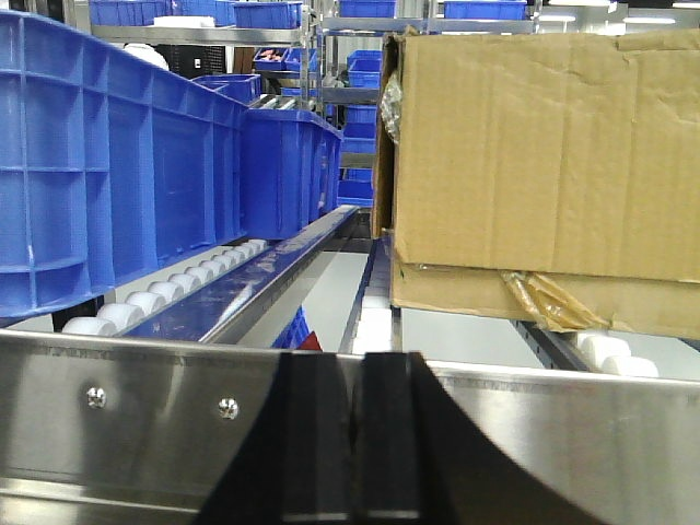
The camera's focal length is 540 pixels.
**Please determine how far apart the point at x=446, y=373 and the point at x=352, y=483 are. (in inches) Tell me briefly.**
Around 7 inches, point to point.

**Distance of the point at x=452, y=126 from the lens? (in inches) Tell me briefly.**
Estimated at 15 inches.

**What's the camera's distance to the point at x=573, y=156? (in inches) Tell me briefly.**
About 14 inches from the camera.

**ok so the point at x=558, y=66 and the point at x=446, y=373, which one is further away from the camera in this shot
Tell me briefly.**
The point at x=558, y=66 is the more distant one.

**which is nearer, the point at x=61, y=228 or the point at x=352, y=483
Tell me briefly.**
The point at x=352, y=483, I think.

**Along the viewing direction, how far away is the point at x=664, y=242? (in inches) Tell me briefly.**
It's 14 inches away.

